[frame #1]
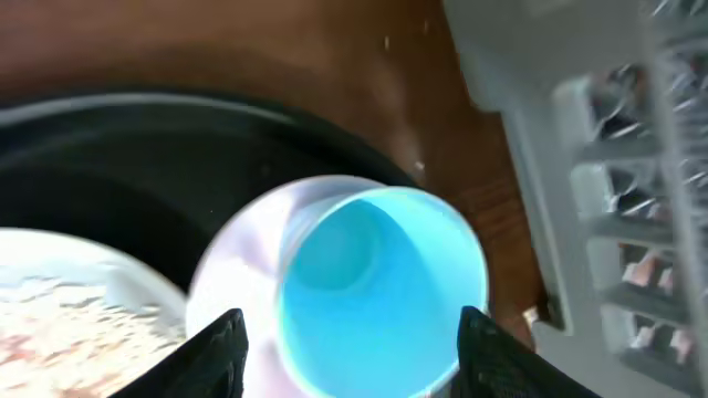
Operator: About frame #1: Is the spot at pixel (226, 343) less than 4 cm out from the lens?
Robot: no
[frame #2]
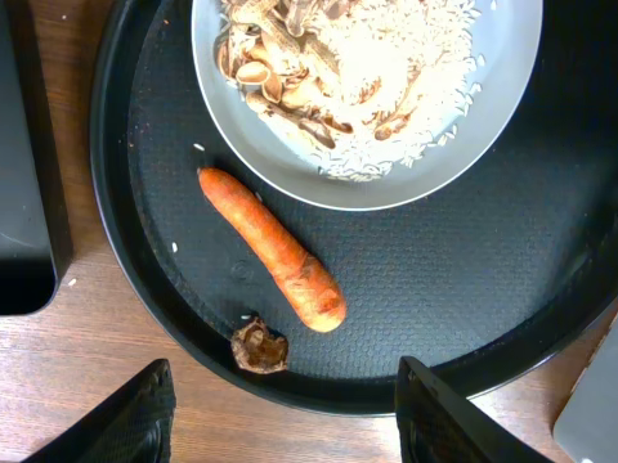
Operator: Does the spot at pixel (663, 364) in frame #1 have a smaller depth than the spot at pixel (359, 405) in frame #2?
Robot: yes
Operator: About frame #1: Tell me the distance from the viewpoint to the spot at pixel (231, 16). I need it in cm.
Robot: 19.0 cm
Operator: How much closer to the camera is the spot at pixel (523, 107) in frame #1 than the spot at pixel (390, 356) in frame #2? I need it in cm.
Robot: 12.6 cm
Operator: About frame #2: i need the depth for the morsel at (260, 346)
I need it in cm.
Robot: 28.3 cm
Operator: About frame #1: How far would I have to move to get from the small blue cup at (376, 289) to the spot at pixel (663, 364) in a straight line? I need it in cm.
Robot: 14.9 cm
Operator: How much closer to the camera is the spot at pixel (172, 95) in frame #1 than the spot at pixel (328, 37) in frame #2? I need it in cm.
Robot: 5.9 cm
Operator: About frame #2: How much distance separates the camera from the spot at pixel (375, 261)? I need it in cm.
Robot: 29.2 cm
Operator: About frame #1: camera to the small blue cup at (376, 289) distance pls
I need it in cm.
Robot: 21.3 cm
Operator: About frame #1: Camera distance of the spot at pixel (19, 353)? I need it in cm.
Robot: 16.0 cm
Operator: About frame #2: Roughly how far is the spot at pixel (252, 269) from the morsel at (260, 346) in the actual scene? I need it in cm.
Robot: 5.3 cm
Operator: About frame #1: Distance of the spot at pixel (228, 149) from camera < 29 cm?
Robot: yes
